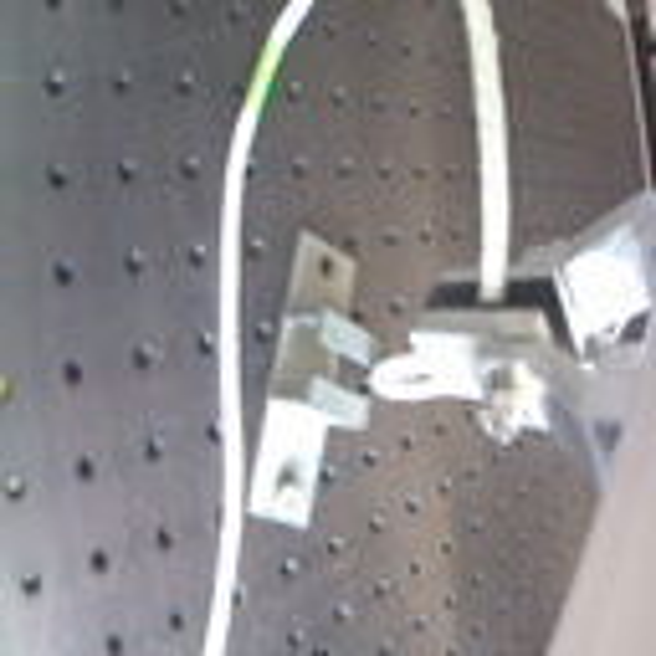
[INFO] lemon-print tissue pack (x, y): not found
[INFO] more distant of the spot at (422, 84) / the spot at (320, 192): the spot at (422, 84)
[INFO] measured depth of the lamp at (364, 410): not in the image
